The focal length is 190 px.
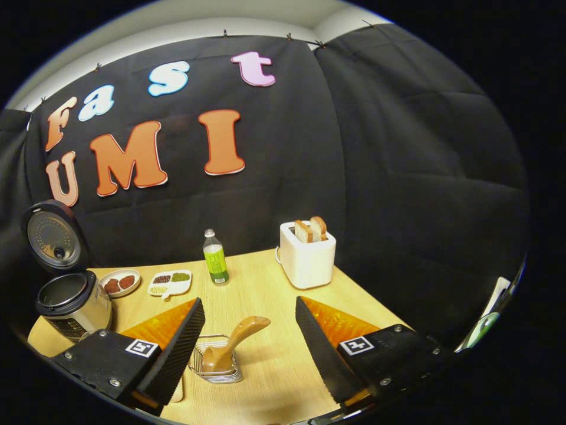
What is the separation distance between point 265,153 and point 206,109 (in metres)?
0.333

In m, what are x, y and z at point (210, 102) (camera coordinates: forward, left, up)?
(0.617, 0.274, 0.526)

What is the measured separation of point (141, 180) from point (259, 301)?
0.672 meters

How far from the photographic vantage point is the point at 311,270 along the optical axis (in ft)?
1.539

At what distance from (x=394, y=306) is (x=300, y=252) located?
65.8 cm

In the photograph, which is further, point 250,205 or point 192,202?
point 250,205

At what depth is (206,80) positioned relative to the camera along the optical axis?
577 millimetres

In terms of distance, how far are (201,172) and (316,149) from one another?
525 millimetres

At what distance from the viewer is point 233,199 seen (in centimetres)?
75.7

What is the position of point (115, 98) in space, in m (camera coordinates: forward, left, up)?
(0.429, 0.714, 0.617)

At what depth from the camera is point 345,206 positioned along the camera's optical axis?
922 millimetres

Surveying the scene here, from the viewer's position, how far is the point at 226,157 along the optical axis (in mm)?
704

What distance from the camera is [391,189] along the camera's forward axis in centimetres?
68.4

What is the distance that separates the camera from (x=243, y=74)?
2.048ft

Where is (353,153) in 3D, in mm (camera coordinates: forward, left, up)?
(813, -344, 313)

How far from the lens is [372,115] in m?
0.666

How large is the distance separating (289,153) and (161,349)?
824mm

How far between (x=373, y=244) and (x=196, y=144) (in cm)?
90.5

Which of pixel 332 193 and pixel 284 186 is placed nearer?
pixel 284 186

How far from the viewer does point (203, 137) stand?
2.135 ft
